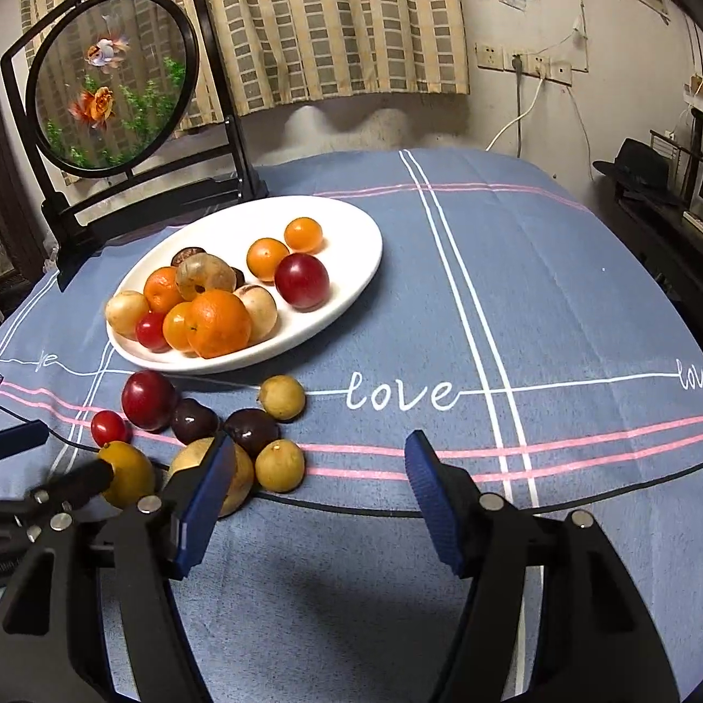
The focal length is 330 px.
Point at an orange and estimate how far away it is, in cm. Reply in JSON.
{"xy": [217, 318], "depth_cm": 18.7}
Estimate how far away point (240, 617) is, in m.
0.12
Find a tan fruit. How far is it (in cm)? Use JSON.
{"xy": [259, 301], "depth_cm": 21.5}
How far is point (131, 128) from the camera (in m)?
0.32
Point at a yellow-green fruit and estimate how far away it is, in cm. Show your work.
Position in the image: (279, 467)
Edges: (254, 465), (304, 465)
Span in the image = 304 - 254 = 50 px
Physical span ≈ 2.5 cm
Depth = focal length × physical span / span in the image = 330 × 2.5 / 50 = 16.5 cm
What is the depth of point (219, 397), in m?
0.22
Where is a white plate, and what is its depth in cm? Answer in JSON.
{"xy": [352, 247], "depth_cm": 28.2}
